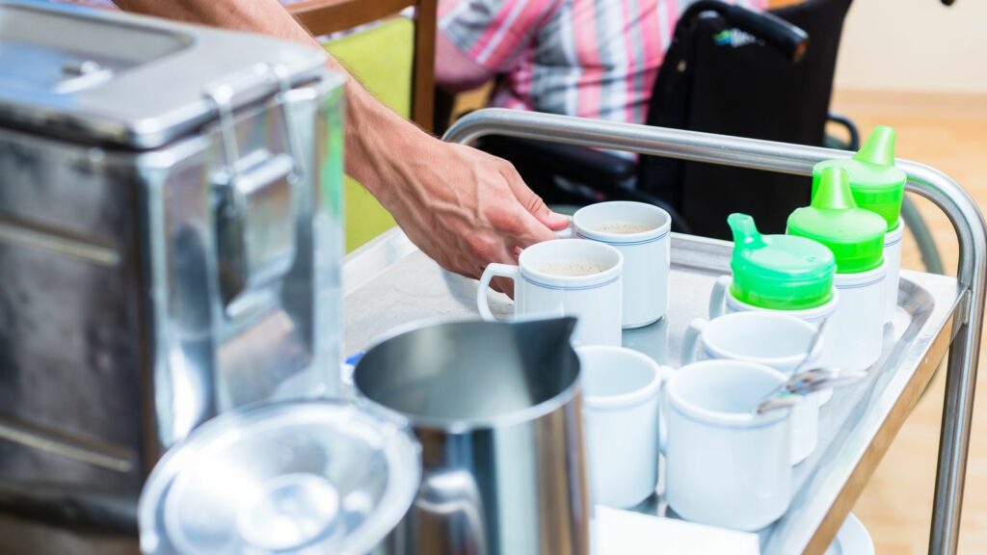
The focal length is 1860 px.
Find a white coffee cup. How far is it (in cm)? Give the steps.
Location: (726, 445)
Edges: (711, 360), (741, 528)
Size in pixels = √((741 − 711)² + (528 − 360)²) = 171 px
Actual size ≈ 10.7 cm
Depth = focal length × actual size ÷ size in pixels = 1860 × 10.7 ÷ 171 = 116.4 cm
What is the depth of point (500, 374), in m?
1.059
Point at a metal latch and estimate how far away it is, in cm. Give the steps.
Location: (253, 203)
Edges: (250, 290), (270, 69)
Size in pixels = √((270 − 250)² + (290 − 69)²) = 222 px
Actual size ≈ 11.8 cm
Depth = focal length × actual size ÷ size in pixels = 1860 × 11.8 ÷ 222 = 98.9 cm
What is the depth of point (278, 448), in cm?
94.8
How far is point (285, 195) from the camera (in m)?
1.002
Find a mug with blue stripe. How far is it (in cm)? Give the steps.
Location: (565, 286)
Edges: (484, 271), (620, 298)
Size in pixels = √((620 − 484)² + (298 − 271)²) = 139 px
Actual size ≈ 9.9 cm
Depth = focal length × actual size ÷ size in pixels = 1860 × 9.9 ÷ 139 = 132.5 cm
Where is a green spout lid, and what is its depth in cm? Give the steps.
Location: (779, 269)
Edges: (733, 248), (832, 293)
Size in pixels = √((832 − 733)² + (293 − 248)²) = 109 px
Actual size ≈ 7.5 cm
Depth = focal length × actual size ÷ size in pixels = 1860 × 7.5 ÷ 109 = 128.0 cm
